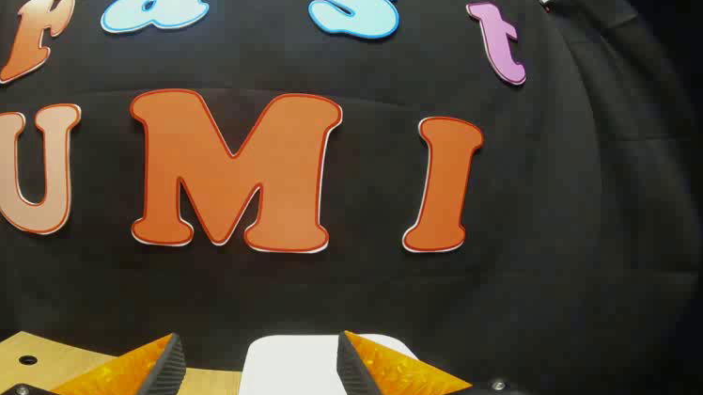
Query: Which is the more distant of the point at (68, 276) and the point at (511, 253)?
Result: the point at (511, 253)
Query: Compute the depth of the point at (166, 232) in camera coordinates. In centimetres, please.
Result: about 43.0 centimeters
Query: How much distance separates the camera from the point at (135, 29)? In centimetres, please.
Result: about 37.1 centimeters
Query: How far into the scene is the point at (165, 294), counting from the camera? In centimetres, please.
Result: about 44.4 centimeters
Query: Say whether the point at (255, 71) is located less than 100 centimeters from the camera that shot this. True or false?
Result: true
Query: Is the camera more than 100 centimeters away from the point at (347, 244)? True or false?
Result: false
